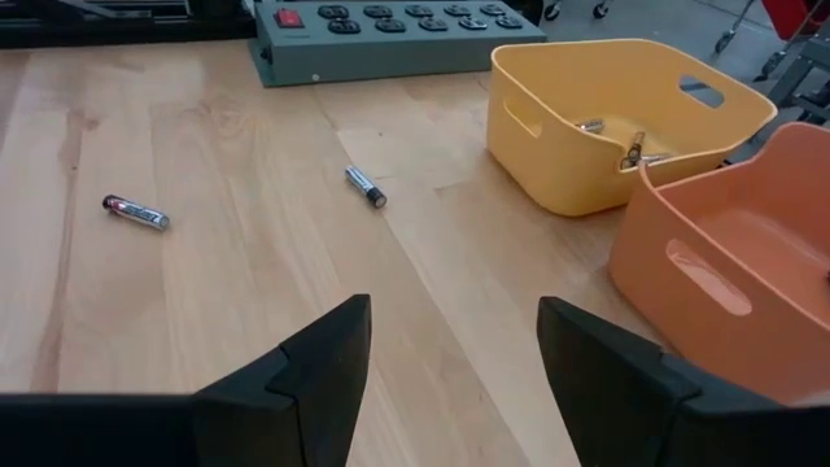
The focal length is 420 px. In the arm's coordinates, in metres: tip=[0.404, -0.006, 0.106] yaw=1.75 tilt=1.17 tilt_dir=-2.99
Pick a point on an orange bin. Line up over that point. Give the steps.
Orange bin: pixel (719, 266)
Going straight down, the gripper lands at: (425, 458)
Error right in the picture ~ 0.131 m
Error up in the picture ~ 0.064 m
Picture right, in the arm's axes = (cos(yaw), sin(yaw)) = (cos(1.75), sin(1.75)) = (-0.178, 0.984)
Picture up, in the arm's axes = (-sin(yaw), cos(yaw)) = (-0.984, -0.178)
Move = error right * picture right + error up * picture up = 0.131 * (-0.178, 0.984) + 0.064 * (-0.984, -0.178) = (-0.086, 0.118) m
Target = tip + move = (0.404, -0.006) + (-0.086, 0.118) = (0.318, 0.112) m
Distance to move = sqrt((-0.086)**2 + 0.118**2) = 0.146 m
Lined up to begin with (within 0.02 m)? 0.146 >= 0.02, so no
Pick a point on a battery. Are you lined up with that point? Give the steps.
Battery: pixel (125, 208)
Going straight down, the gripper lands at: (425, 458)
Error right in the picture ~ -0.186 m
Error up in the picture ~ 0.131 m
Picture right, in the arm's axes = (cos(yaw), sin(yaw)) = (cos(1.75), sin(1.75)) = (-0.178, 0.984)
Picture up, in the arm's axes = (-sin(yaw), cos(yaw)) = (-0.984, -0.178)
Move = error right * picture right + error up * picture up = -0.186 * (-0.178, 0.984) + 0.131 * (-0.984, -0.178) = (-0.096, -0.206) m
Target = tip + move = (0.404, -0.006) + (-0.096, -0.206) = (0.308, -0.212) m
Distance to move = sqrt((-0.096)**2 + (-0.206)**2) = 0.227 m
Lined up (within 0.02 m)? 0.227 >= 0.02, so no
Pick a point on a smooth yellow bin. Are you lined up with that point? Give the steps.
Smooth yellow bin: pixel (566, 83)
Going straight down, the gripper lands at: (425, 458)
Error right in the picture ~ 0.129 m
Error up in the picture ~ 0.307 m
Picture right, in the arm's axes = (cos(yaw), sin(yaw)) = (cos(1.75), sin(1.75)) = (-0.178, 0.984)
Picture up, in the arm's axes = (-sin(yaw), cos(yaw)) = (-0.984, -0.178)
Move = error right * picture right + error up * picture up = 0.129 * (-0.178, 0.984) + 0.307 * (-0.984, -0.178) = (-0.325, 0.072) m
Target = tip + move = (0.404, -0.006) + (-0.325, 0.072) = (0.079, 0.066) m
Distance to move = sqrt((-0.325)**2 + 0.072**2) = 0.333 m
Lined up (within 0.02 m)? 0.333 >= 0.02, so no
